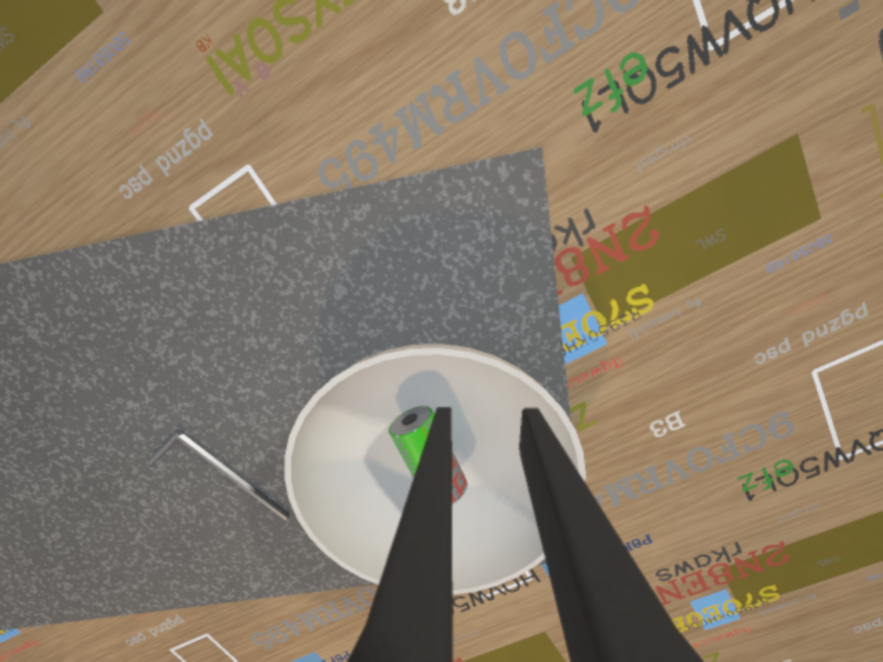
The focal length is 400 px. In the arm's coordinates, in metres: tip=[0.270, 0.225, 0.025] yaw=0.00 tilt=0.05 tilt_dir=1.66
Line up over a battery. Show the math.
Battery: pixel (413, 440)
Spot straight below the gripper: (467, 293)
Gap right in the picture ≈ -0.027 m
Gap up in the picture ≈ -0.069 m
Picture right, in the arm's axes = (cos(yaw), sin(yaw)) = (cos(0.00), sin(0.00)) = (1.000, 0.000)
Picture up, in the arm's axes = (-sin(yaw), cos(yaw)) = (0.000, 1.000)
Move = gap right · picture right + gap up · picture up = -0.027 · (1.000, 0.000) + (-0.069) · (0.000, 1.000) = (-0.027, -0.069) m
New position = tip + move = (0.270, 0.225) + (-0.027, -0.069) = (0.243, 0.156) m
Distance to move = √((-0.027)² + (-0.069)²) = 0.074 m
Lined up to begin with (within 0.02 m)? 0.074 ≥ 0.02, so no
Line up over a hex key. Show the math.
Hex key: pixel (218, 466)
Spot straight below the gripper: (467, 293)
Gap right in the picture ≈ -0.149 m
Gap up in the picture ≈ -0.108 m
Picture right, in the arm's axes = (cos(yaw), sin(yaw)) = (cos(0.00), sin(0.00)) = (1.000, 0.000)
Picture up, in the arm's axes = (-sin(yaw), cos(yaw)) = (0.000, 1.000)
Move = gap right · picture right + gap up · picture up = -0.149 · (1.000, 0.000) + (-0.108) · (0.000, 1.000) = (-0.149, -0.108) m
New position = tip + move = (0.270, 0.225) + (-0.149, -0.108) = (0.121, 0.117) m
Distance to move = √((-0.149)² + (-0.108)²) = 0.184 m
Lined up to begin with (within 0.02 m)? 0.184 ≥ 0.02, so no
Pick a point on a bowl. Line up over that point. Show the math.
Bowl: pixel (373, 480)
Spot straight below the gripper: (467, 293)
Gap right in the picture ≈ -0.054 m
Gap up in the picture ≈ -0.113 m
Picture right, in the arm's axes = (cos(yaw), sin(yaw)) = (cos(0.00), sin(0.00)) = (1.000, 0.000)
Picture up, in the arm's axes = (-sin(yaw), cos(yaw)) = (0.000, 1.000)
Move = gap right · picture right + gap up · picture up = -0.054 · (1.000, 0.000) + (-0.113) · (0.000, 1.000) = (-0.054, -0.113) m
New position = tip + move = (0.270, 0.225) + (-0.054, -0.113) = (0.216, 0.112) m
Distance to move = √((-0.054)² + (-0.113)²) = 0.125 m
Lined up to begin with (within 0.02 m)? 0.125 ≥ 0.02, so no
